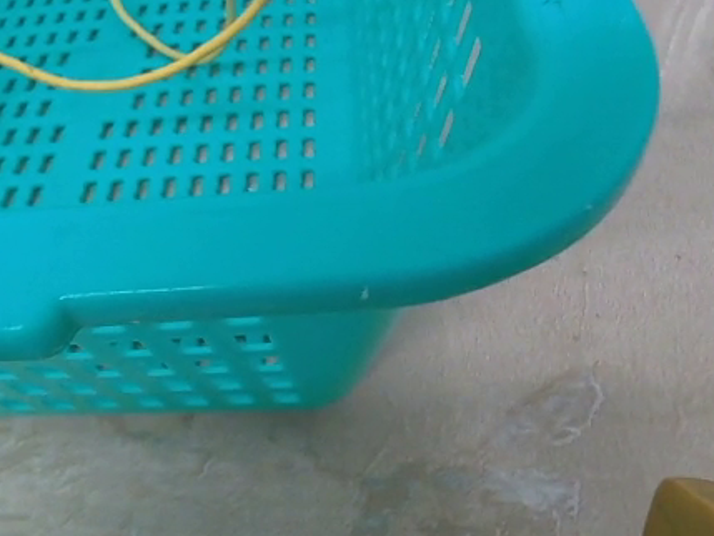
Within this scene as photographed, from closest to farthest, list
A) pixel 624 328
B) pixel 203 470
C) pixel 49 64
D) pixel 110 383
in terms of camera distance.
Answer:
pixel 110 383
pixel 203 470
pixel 624 328
pixel 49 64

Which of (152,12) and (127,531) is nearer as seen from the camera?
(127,531)

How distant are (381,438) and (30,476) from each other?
0.09 metres

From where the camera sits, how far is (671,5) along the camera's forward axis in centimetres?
26.7

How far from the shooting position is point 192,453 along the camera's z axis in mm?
159

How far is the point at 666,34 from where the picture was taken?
0.26 meters

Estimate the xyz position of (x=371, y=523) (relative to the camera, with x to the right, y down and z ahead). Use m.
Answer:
(0.003, 0.058, 0.148)

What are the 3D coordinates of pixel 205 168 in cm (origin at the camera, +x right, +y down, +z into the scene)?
(-5.0, -3.3, 21.3)

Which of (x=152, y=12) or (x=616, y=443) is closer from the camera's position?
(x=616, y=443)

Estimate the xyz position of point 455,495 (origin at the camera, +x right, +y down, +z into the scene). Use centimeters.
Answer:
(2.2, 5.2, 15.1)

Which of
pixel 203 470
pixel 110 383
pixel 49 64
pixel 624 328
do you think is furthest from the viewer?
pixel 49 64

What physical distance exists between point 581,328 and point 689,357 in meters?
0.03

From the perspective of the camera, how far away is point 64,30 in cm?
26.6

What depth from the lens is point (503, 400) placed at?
165 mm

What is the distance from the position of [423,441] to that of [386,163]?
7.6 cm

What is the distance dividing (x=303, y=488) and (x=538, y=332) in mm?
74

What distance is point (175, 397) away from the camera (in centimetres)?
14.6

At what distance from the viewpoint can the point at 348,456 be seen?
0.516 feet

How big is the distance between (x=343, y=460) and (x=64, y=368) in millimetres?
68

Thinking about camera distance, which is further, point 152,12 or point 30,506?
point 152,12

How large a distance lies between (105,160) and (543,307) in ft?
0.49

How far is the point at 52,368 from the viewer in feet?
0.41

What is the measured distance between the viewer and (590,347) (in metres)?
0.17
